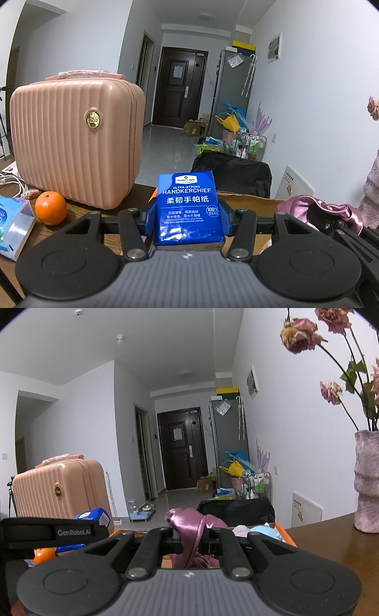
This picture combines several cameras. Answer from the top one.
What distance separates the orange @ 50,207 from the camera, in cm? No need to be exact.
Estimated at 22 centimetres.
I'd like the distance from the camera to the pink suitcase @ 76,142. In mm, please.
I'd estimate 243 millimetres.
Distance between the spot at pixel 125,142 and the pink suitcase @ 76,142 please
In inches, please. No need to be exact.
Roughly 3 inches in a straight line.
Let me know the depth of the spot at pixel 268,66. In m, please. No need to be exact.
Maybe 1.86 metres.
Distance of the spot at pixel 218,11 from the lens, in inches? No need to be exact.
It's about 97 inches away.
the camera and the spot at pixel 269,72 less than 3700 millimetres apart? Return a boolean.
true
